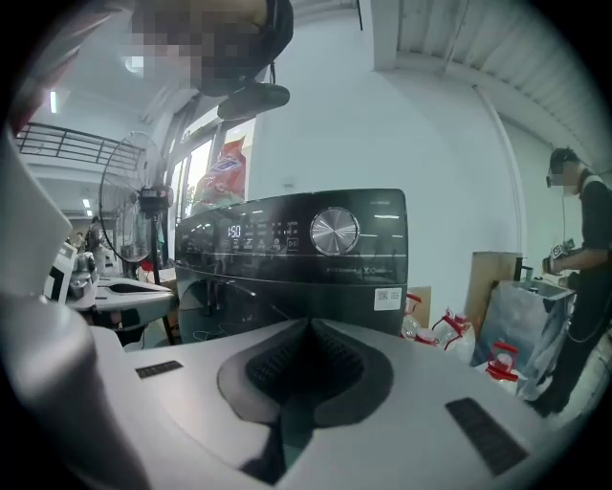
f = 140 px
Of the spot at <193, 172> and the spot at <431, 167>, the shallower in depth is the spot at <431, 167>.
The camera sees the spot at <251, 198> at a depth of 125 centimeters.
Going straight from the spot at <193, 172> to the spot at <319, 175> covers 266 centimeters.
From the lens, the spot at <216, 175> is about 31 centimeters away.
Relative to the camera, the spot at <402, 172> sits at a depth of 86 centimeters.
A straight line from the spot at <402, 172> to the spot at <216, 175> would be 112 centimeters long.
